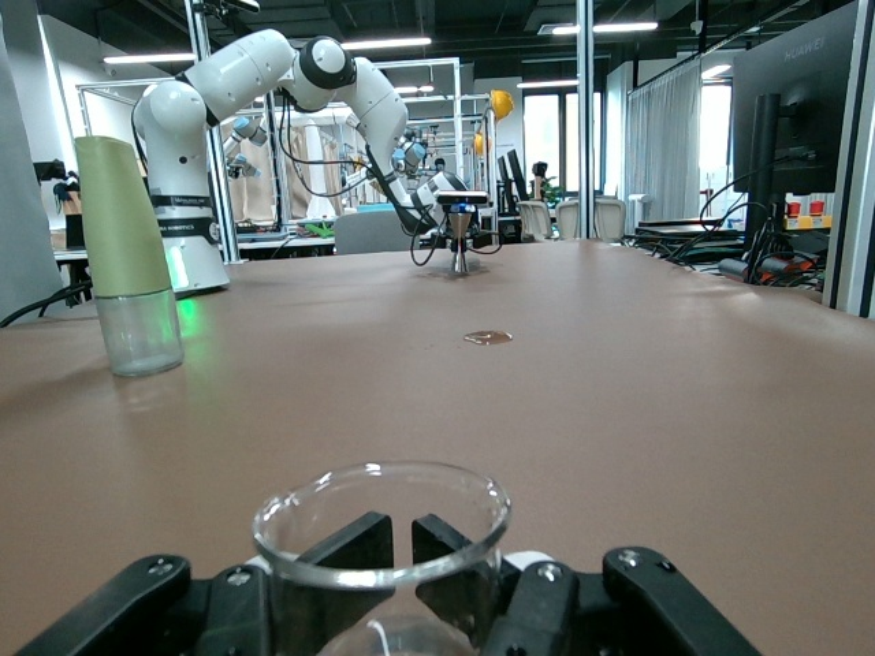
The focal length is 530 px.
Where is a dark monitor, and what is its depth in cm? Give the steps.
Pixel: (788, 81)
Edges: (776, 202), (795, 30)
Apparent size = √((795 − 776)² + (202 − 30)²) = 173 px
Real size ≈ 32.8 cm
Distance from the camera = focal length × real size ÷ apparent size = 530 × 32.8 ÷ 173 = 100.5 cm
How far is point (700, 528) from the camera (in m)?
0.250
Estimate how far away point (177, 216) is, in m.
1.014
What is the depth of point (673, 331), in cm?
59.4
